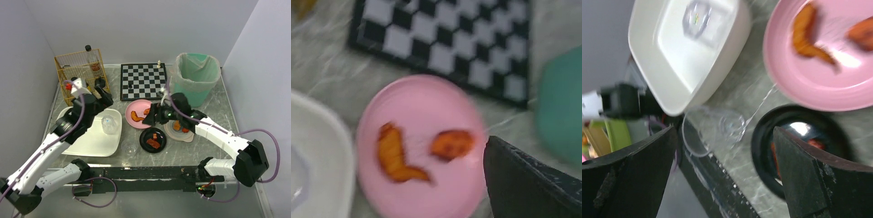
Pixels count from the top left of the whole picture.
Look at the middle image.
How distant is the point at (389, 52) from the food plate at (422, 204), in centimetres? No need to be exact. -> I get 20 centimetres.
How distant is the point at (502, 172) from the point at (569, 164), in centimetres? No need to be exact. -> I get 56 centimetres.
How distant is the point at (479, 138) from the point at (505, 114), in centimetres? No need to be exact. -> I get 9 centimetres.
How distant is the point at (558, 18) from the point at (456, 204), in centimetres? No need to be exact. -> I get 45 centimetres.
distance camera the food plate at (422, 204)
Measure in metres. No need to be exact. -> Roughly 0.46 metres from the viewpoint.
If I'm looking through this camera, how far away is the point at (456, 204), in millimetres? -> Roughly 477 millimetres.
